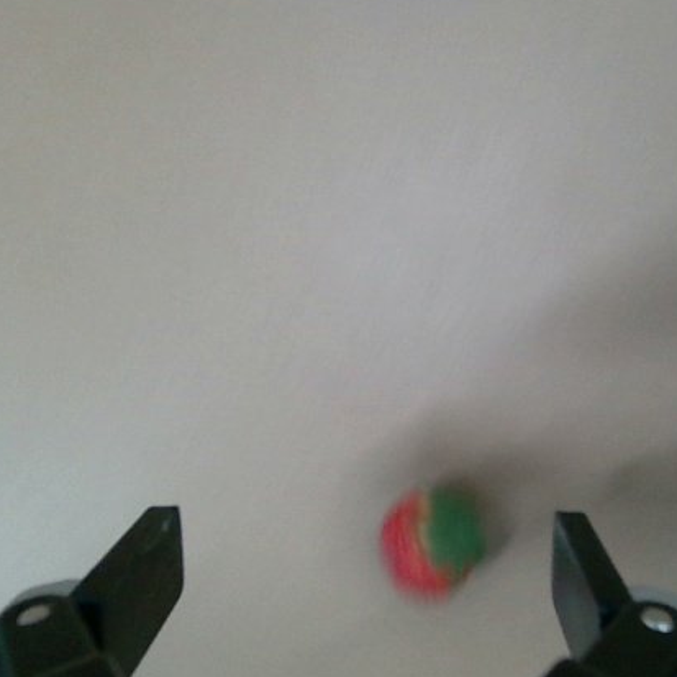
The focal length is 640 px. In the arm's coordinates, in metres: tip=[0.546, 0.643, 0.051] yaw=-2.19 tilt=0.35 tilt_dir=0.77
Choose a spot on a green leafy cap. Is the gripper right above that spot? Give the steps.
Green leafy cap: at (456, 528)
Spot straight below the gripper: (433, 461)
Offset right in the image ≈ 0.010 m
Offset up in the image ≈ -0.017 m
Image right, in the arm's axes = (cos(yaw), sin(yaw)) = (cos(-2.19), sin(-2.19)) = (-0.580, -0.814)
Image up, in the arm's axes = (-sin(yaw), cos(yaw)) = (0.814, -0.580)
Move = offset right × image right + offset up × image up = 0.010 × (-0.580, -0.814) + (-0.017) × (0.814, -0.580) = (-0.020, 0.002) m
Target = tip + move = (0.546, 0.643) + (-0.020, 0.002) = (0.526, 0.645) m
Length of the move = √((-0.020)² + 0.002²) = 0.02010 m
Lined up (within 0.02 m)? 0.02010 ≥ 0.02, so no
